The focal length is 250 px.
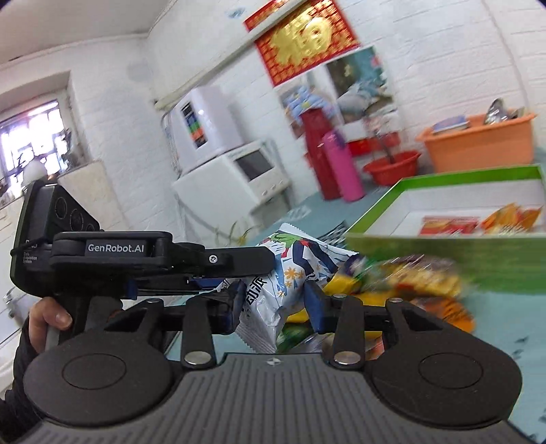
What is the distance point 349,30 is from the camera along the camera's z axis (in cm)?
59.6

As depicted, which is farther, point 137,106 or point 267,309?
point 137,106

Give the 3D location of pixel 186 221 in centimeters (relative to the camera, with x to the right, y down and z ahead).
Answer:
(-40.7, -0.4, 112.9)

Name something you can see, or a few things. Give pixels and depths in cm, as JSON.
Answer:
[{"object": "green-rimmed box", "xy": [444, 249], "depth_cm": 21.4}, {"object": "white snack bag", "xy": [293, 270], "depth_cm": 12.8}]

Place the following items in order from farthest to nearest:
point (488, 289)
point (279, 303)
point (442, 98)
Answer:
point (442, 98) > point (488, 289) > point (279, 303)

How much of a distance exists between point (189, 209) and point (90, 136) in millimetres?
574

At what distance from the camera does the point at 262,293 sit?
5.08 inches

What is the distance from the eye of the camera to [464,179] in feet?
1.063

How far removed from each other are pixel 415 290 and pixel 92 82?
1.361 meters

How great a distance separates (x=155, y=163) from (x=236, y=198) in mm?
519

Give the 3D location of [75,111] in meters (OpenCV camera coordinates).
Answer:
(-0.896, -0.495, 0.804)

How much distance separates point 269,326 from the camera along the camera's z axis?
0.127 m

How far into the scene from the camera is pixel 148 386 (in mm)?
42

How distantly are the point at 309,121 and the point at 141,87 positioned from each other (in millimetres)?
934

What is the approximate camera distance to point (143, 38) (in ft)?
3.364

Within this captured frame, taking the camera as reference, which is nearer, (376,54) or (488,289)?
(488,289)

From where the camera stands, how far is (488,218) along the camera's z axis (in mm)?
267

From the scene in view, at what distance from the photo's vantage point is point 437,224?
0.303 metres
